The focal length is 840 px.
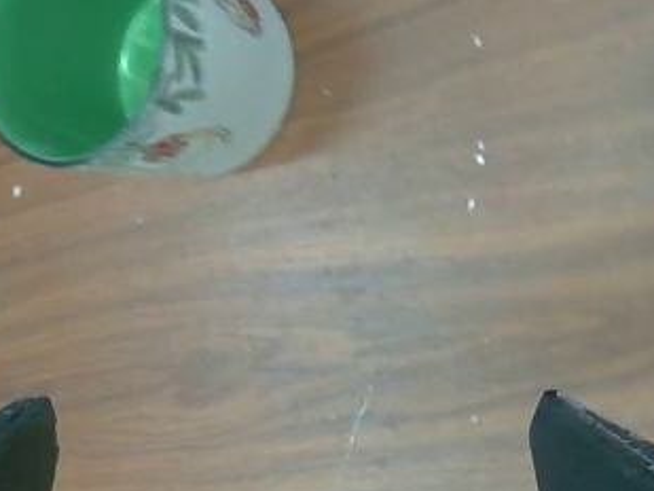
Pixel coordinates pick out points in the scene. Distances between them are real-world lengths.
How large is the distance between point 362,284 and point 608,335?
112mm

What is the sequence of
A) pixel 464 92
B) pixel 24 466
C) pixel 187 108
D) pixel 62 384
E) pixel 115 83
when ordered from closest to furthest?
1. pixel 24 466
2. pixel 187 108
3. pixel 464 92
4. pixel 115 83
5. pixel 62 384

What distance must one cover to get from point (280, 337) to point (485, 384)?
105 mm

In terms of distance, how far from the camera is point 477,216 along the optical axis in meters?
0.374

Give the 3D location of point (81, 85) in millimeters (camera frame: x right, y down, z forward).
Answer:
(-115, -74, 393)

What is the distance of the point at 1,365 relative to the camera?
491mm

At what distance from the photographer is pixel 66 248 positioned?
466 mm

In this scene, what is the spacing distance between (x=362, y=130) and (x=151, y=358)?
0.169 meters

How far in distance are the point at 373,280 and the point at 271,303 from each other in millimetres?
55

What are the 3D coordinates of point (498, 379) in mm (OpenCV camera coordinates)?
(77, 61, 373)

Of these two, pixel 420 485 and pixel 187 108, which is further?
pixel 420 485

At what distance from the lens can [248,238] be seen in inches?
16.53

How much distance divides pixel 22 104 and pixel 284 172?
0.125 meters

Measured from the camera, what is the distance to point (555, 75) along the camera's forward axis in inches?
14.13

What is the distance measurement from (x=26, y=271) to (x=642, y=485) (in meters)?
0.434

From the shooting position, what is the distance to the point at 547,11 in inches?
14.14

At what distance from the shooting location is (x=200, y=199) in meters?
0.431

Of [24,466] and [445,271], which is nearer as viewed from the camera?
[24,466]

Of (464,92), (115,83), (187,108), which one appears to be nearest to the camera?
(187,108)

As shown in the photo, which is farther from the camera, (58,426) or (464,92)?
(58,426)

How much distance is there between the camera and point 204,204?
429 millimetres

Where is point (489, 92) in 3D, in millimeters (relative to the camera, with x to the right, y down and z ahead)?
(70, -66, 370)

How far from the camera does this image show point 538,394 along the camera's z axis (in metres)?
0.367
